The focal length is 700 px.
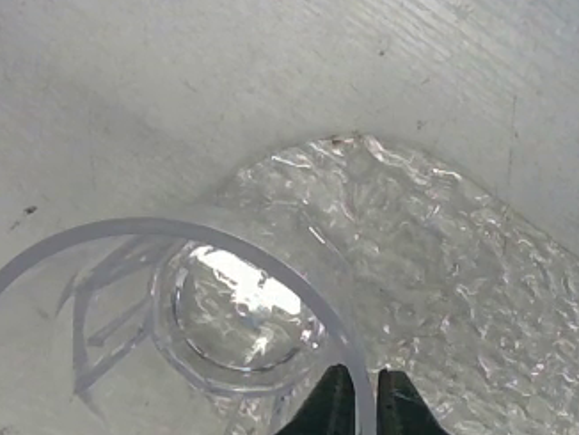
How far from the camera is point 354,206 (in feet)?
0.703

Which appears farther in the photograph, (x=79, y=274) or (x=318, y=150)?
(x=79, y=274)

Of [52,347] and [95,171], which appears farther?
[52,347]

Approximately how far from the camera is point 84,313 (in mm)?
249

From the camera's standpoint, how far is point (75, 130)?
0.731 ft

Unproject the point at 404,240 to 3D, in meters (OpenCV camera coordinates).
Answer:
(0.035, 0.007, 0.214)

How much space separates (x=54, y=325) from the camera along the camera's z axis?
0.823 feet

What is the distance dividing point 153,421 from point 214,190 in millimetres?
93

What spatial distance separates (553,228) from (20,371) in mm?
189

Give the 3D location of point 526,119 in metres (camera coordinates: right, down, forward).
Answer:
(0.069, -0.029, 0.202)

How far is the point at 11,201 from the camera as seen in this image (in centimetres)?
23.1

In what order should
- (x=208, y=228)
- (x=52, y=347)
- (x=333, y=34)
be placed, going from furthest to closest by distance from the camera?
1. (x=52, y=347)
2. (x=208, y=228)
3. (x=333, y=34)

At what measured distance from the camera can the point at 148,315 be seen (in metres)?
0.245

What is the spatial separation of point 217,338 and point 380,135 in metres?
0.090

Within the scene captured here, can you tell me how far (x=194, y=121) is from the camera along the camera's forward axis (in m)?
0.217

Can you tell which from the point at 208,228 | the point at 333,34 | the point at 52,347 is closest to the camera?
the point at 333,34

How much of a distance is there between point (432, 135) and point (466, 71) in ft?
0.067

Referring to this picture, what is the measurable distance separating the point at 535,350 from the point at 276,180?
98 mm

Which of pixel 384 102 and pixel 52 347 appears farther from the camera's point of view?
pixel 52 347

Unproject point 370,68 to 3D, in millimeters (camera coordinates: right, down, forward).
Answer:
(24, -43, 206)

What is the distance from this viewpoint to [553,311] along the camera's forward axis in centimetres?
21.1

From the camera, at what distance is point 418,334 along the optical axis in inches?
8.64

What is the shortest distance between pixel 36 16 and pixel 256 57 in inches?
2.53
